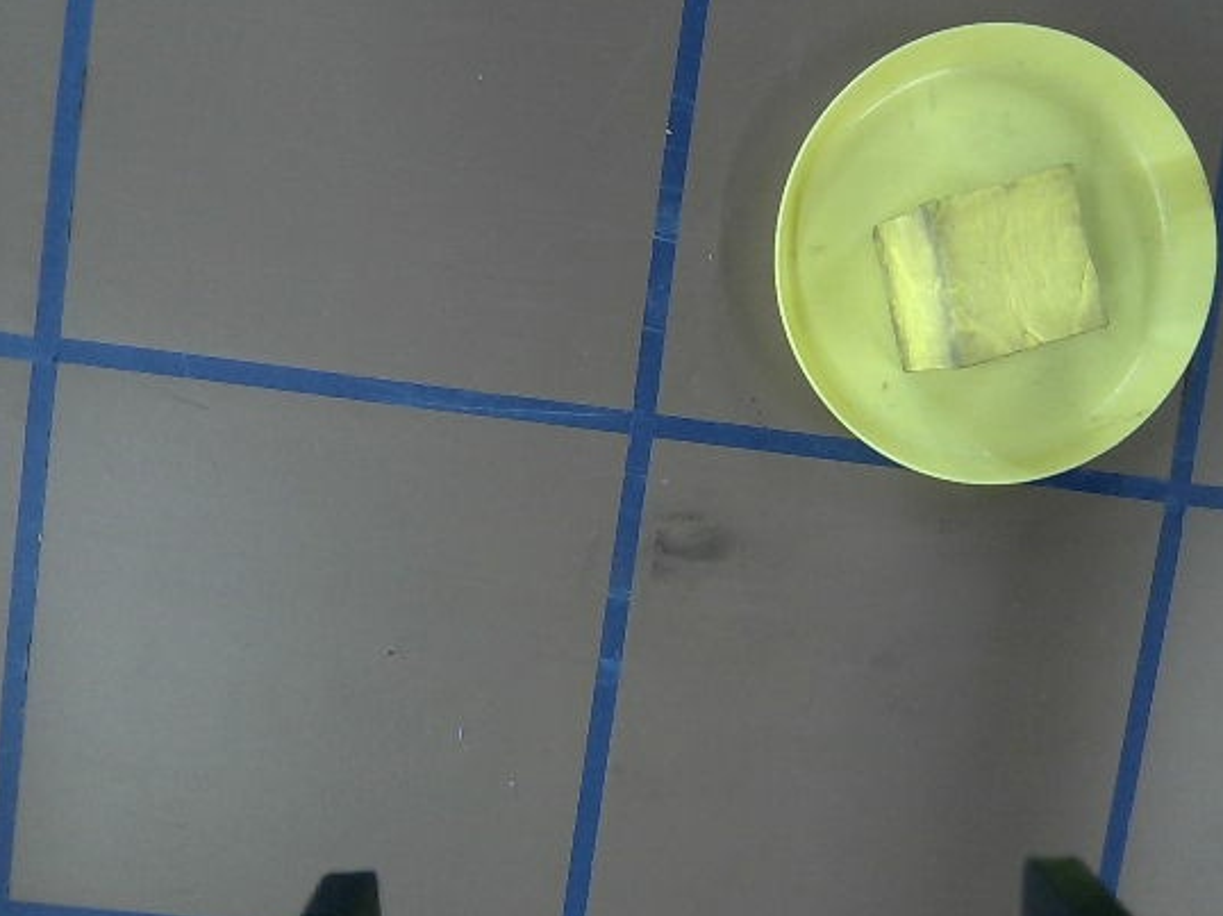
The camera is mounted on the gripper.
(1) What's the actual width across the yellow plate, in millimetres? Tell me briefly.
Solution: Best guess: 182mm.
